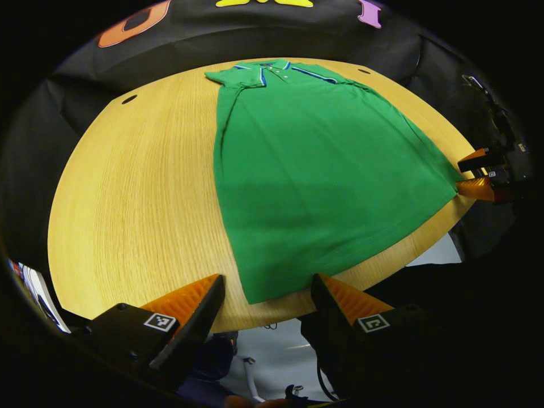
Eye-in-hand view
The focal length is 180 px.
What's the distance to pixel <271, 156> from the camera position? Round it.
0.18 metres or so.

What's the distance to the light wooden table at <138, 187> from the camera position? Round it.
0.17 metres or so.

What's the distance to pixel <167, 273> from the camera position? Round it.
0.13 metres or so.

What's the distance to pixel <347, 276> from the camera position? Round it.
0.13 metres or so.

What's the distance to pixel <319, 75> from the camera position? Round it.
0.32 metres or so.

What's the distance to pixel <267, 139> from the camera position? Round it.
0.19 metres or so.

